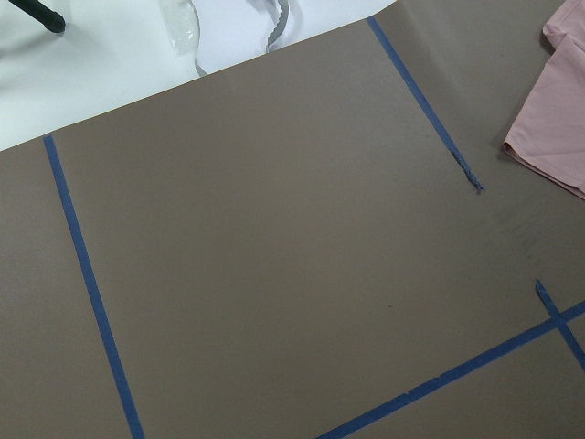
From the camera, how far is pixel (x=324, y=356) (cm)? 40.1
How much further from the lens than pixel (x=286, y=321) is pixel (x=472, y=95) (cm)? 8.2
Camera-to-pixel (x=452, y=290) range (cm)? 42.1
